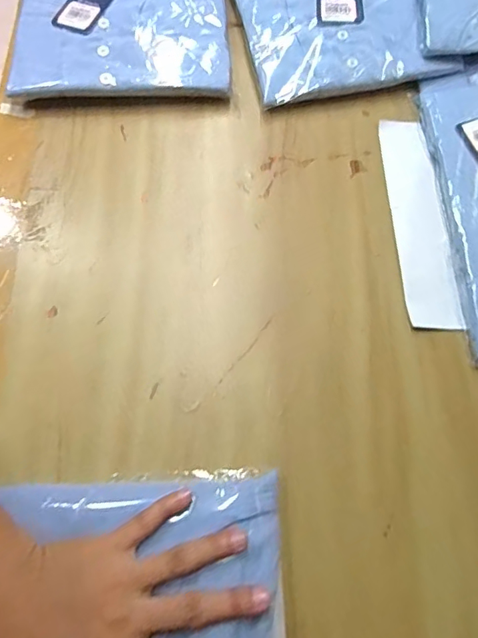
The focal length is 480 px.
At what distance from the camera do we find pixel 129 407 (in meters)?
0.375

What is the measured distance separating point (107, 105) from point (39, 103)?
0.212 ft

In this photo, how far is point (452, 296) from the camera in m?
0.395

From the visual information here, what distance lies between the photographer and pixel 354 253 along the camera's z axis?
0.412 m

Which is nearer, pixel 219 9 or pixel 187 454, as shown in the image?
pixel 187 454

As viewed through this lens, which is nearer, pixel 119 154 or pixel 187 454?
pixel 187 454

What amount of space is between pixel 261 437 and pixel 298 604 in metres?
0.101

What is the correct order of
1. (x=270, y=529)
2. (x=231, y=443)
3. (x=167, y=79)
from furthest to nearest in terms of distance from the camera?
(x=167, y=79), (x=231, y=443), (x=270, y=529)

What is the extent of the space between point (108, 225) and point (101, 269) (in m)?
0.041

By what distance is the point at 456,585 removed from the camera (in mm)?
359

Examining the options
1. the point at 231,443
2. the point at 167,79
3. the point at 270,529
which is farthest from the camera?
the point at 167,79

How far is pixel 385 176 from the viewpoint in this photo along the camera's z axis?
1.413 ft

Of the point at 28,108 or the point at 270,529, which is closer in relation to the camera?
the point at 270,529

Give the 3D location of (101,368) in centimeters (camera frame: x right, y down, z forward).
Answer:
(-10.6, 3.3, 38.0)

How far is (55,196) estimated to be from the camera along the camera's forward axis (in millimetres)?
411

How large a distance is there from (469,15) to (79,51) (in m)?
0.382

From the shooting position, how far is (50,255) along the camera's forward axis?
1.302ft

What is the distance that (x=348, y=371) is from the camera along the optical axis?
1.266 ft

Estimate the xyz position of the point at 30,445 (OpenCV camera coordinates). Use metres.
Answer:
(-0.148, 0.083, 0.359)

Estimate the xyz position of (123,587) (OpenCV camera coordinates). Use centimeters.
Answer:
(-6.6, 14.7, 30.9)

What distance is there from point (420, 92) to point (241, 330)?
0.983 feet

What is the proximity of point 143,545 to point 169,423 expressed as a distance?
77 mm

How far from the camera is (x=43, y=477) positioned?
35.4cm
